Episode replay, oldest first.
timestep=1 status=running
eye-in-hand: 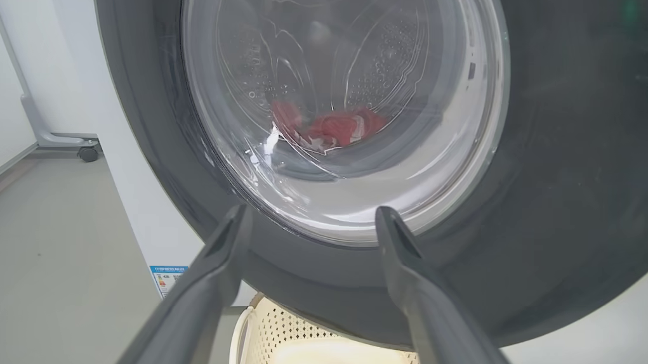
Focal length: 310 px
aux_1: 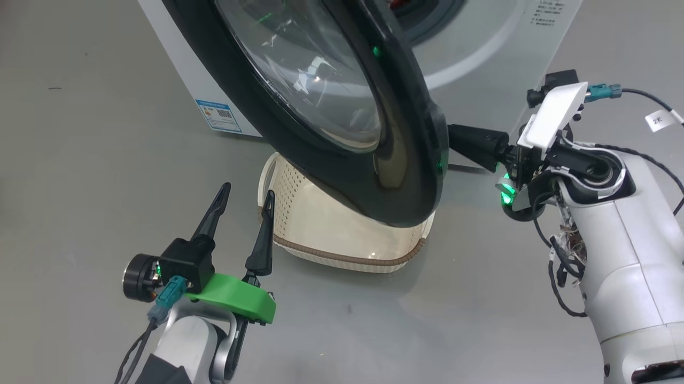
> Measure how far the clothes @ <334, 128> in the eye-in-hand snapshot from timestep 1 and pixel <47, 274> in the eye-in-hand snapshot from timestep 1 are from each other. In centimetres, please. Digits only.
66.0
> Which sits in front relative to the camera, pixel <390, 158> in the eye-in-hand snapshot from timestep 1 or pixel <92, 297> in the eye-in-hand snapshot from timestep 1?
pixel <390, 158> in the eye-in-hand snapshot from timestep 1
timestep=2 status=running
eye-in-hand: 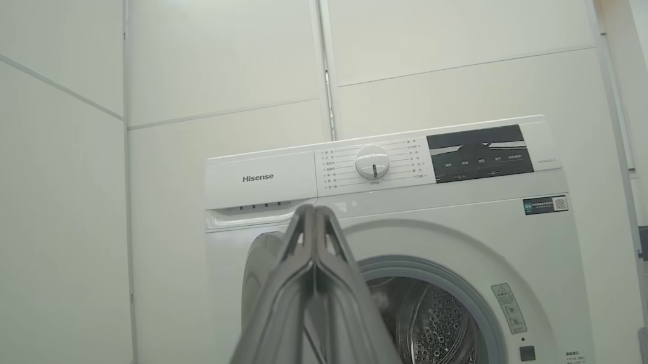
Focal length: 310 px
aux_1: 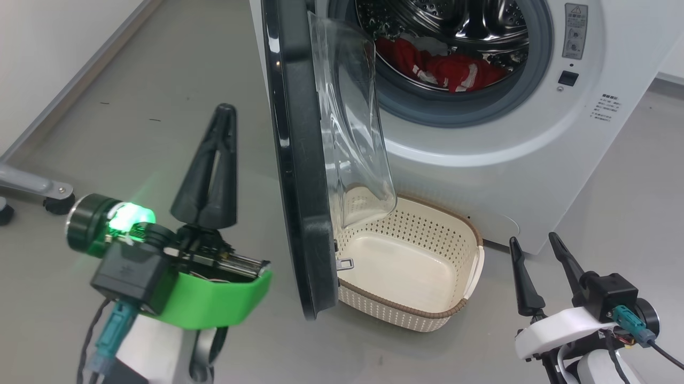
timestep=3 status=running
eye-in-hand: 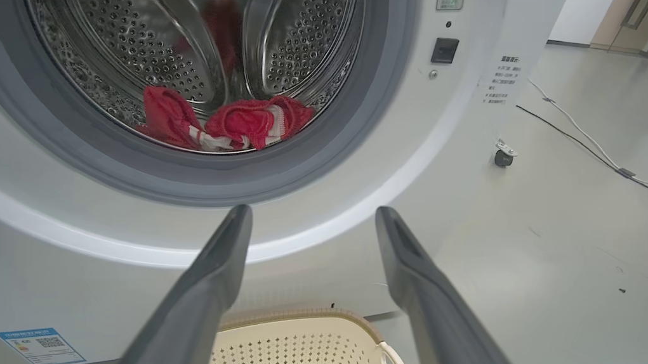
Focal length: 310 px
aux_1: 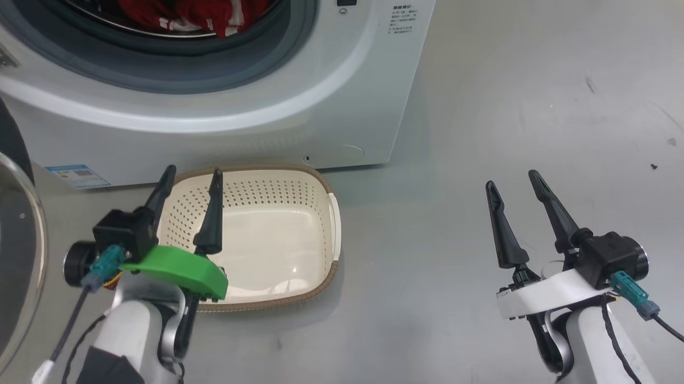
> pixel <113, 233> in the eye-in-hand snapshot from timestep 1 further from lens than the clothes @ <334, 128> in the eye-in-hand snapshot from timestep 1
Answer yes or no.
Yes.
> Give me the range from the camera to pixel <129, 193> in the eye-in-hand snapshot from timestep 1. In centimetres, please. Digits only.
41.2
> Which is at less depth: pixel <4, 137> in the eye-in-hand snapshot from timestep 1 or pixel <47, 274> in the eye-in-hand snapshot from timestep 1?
pixel <47, 274> in the eye-in-hand snapshot from timestep 1
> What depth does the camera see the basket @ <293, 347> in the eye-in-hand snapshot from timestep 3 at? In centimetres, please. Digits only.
40.6
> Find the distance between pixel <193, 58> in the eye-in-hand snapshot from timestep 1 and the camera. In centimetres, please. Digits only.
33.2
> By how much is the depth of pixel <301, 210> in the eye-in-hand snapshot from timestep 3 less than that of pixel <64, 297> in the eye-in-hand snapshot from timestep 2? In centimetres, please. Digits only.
48.2
